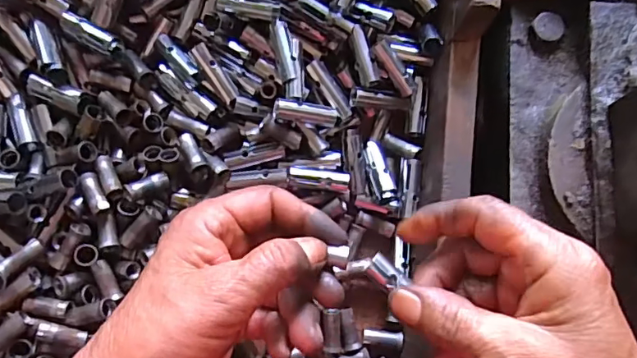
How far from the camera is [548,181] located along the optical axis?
0.296 m

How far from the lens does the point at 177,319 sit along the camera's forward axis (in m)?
0.200

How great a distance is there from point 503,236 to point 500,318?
3.4 centimetres

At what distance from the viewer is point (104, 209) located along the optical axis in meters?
0.281

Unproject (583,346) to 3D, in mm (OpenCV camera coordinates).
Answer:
(99, 63, 191)

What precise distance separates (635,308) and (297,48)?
0.775ft

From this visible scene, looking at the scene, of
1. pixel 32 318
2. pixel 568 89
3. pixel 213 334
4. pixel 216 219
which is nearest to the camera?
pixel 213 334

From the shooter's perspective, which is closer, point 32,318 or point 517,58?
point 32,318

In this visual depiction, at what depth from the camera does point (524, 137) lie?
1.003ft

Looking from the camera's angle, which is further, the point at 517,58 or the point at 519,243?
the point at 517,58

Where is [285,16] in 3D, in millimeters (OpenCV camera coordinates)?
(-20, -97, 304)

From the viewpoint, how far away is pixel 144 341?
0.646 ft

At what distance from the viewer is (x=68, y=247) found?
0.910ft

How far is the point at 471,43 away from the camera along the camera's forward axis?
0.287 metres

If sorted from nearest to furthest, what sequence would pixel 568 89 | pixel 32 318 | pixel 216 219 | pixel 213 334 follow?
pixel 213 334, pixel 216 219, pixel 32 318, pixel 568 89

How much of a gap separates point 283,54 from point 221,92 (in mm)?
43

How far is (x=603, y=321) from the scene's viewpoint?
0.193 m

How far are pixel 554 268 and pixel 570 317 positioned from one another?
1.9 centimetres

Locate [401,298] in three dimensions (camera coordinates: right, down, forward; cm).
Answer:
(3.7, 5.3, 22.5)

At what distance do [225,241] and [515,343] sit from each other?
130mm

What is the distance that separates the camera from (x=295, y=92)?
30.0cm

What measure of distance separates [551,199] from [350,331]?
0.466 ft

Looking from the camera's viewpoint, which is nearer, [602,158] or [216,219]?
[216,219]
